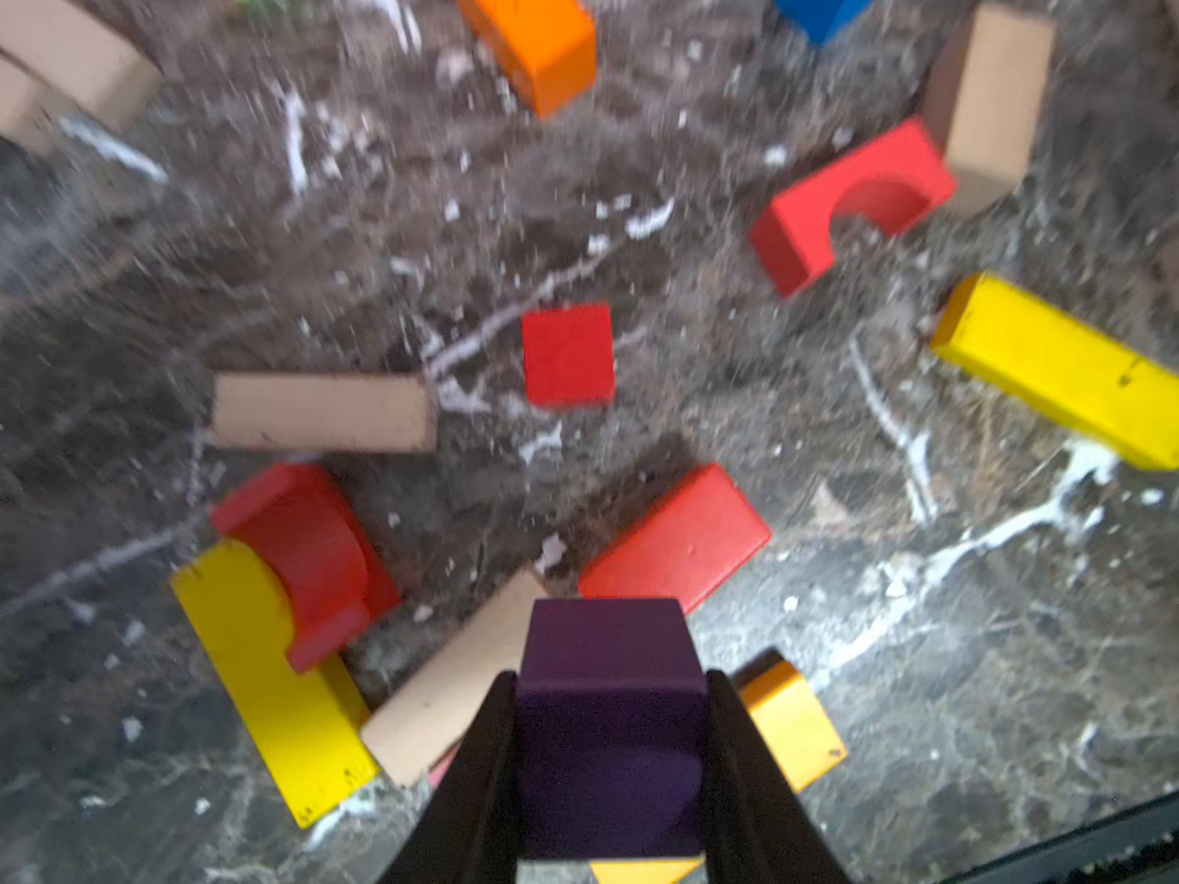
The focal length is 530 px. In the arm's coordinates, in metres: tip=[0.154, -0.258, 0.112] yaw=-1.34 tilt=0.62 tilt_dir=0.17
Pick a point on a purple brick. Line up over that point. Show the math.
Purple brick: at (610, 693)
Spot straight below the gripper: (611, 698)
Error right in the image ≈ -0.001 m
Error up in the image ≈ 0.006 m
Image right, in the arm's axes = (cos(yaw), sin(yaw)) = (cos(-1.34), sin(-1.34)) = (0.229, -0.973)
Image up, in the arm's axes = (-sin(yaw), cos(yaw)) = (0.973, 0.229)
Move = error right · image right + error up · image up = -0.001 · (0.229, -0.973) + 0.006 · (0.973, 0.229) = (0.006, 0.002) m
New position = tip + move = (0.154, -0.258) + (0.006, 0.002) = (0.160, -0.256) m
Length of the move = √(0.006² + 0.002²) = 0.006 m
Lined up before moving (within 0.02 m)? 0.006 < 0.02, so yes
